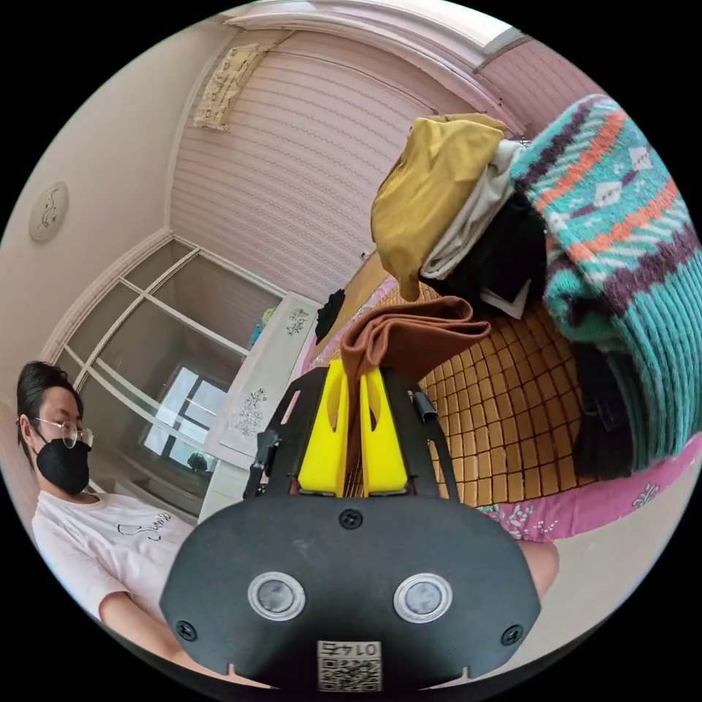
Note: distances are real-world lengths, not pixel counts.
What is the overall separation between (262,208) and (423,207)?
2.230 metres

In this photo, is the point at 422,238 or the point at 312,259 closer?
the point at 422,238

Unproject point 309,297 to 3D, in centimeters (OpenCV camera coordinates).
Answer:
(-55.5, -75.4, 251.0)

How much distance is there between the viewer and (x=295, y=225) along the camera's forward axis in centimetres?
183.2

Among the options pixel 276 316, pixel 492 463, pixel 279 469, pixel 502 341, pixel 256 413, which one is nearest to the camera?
pixel 279 469

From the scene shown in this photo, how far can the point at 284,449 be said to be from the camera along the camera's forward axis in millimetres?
67

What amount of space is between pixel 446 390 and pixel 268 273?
252.9 centimetres

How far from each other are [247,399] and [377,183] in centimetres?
223.8

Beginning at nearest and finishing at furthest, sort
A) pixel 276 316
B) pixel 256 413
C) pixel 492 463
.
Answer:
pixel 492 463 < pixel 256 413 < pixel 276 316

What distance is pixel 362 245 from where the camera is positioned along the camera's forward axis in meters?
1.910

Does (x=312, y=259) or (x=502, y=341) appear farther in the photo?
(x=312, y=259)

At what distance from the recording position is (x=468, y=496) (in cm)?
24.7

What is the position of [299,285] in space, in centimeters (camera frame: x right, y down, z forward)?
(-66.6, -88.6, 239.6)

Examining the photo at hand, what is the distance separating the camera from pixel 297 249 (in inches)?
80.47

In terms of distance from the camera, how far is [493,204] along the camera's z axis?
0.208 m

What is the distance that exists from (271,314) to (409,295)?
2.266m

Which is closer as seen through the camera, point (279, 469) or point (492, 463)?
point (279, 469)

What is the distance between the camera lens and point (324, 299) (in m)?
2.490

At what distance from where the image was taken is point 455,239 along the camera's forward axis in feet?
0.855

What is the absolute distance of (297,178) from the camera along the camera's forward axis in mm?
1452

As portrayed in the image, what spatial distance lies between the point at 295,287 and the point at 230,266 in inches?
35.72

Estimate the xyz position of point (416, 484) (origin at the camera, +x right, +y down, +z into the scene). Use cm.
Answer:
(2.0, 4.0, 5.6)

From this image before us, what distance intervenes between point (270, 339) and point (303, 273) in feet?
2.889
